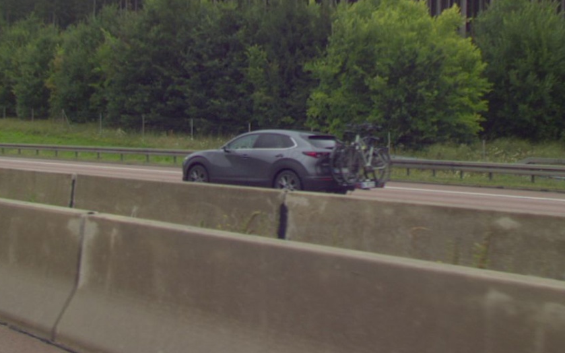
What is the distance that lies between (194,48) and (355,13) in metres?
12.5

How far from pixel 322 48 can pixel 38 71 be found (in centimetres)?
3175

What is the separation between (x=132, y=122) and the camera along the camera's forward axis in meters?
51.7

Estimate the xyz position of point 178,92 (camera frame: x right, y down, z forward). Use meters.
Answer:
(-7.81, -6.08, 49.48)

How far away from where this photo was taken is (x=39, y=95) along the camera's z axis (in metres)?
66.3

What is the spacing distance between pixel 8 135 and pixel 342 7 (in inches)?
1180

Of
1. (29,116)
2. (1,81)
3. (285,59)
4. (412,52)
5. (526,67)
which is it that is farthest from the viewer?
(1,81)

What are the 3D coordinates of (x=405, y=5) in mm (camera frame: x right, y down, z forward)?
(7844, -10598, 42266)

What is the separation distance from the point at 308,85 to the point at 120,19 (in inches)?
968

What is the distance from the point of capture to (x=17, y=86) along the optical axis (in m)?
67.6

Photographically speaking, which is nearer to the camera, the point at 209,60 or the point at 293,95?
the point at 293,95

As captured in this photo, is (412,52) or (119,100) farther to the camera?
(119,100)

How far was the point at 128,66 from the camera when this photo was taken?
169ft

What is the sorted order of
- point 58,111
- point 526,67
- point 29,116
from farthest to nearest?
point 29,116, point 58,111, point 526,67

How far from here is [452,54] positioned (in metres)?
41.5

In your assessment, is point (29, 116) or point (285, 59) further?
point (29, 116)

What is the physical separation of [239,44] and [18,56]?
32440 mm

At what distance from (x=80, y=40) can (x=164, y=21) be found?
1310cm

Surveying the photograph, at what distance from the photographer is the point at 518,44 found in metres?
42.3

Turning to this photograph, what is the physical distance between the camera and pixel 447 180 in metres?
12.0

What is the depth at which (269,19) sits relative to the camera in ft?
164

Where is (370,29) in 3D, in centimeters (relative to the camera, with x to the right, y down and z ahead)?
(544, -890, 4131)

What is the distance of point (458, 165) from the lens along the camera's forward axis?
1198 centimetres
